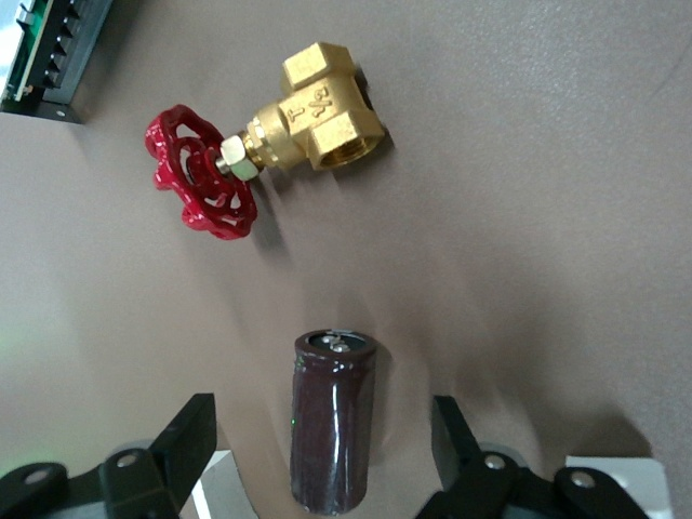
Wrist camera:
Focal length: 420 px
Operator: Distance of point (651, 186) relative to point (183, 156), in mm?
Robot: The distance is about 151 mm.
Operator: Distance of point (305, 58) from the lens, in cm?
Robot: Approximately 13.3 cm.
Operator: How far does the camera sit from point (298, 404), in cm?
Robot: Depth: 15.2 cm.
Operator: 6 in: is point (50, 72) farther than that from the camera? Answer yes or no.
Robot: Yes.
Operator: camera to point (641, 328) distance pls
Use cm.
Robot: About 12.1 cm from the camera.
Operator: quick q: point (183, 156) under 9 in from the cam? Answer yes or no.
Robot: Yes.
